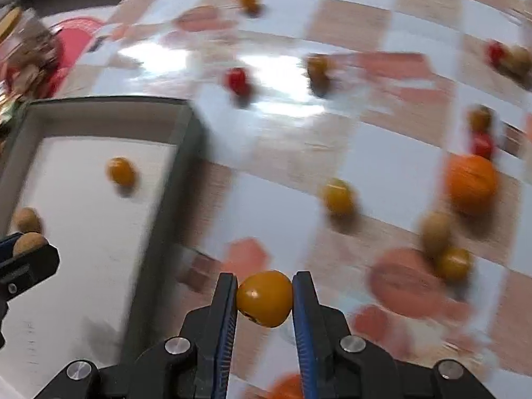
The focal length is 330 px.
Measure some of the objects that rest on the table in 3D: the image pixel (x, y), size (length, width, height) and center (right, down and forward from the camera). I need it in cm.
red cherry tomato: [236, 78]; [1.6, 1.4, 1.7]; [-1.9, -8.8, 23.8] cm

